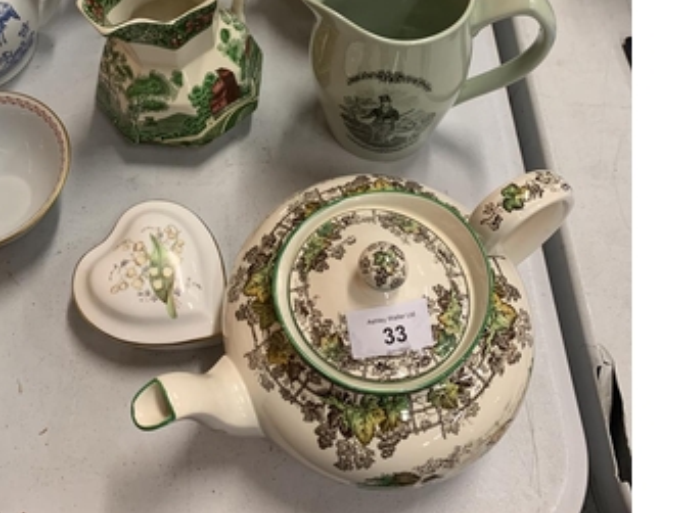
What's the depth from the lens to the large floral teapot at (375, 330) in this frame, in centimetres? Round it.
I'd say 57 centimetres.
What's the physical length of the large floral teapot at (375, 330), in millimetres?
It's 233 millimetres long.
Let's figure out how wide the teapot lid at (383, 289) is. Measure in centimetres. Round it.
Probably around 10 centimetres.
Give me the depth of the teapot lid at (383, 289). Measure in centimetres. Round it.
Approximately 57 centimetres.
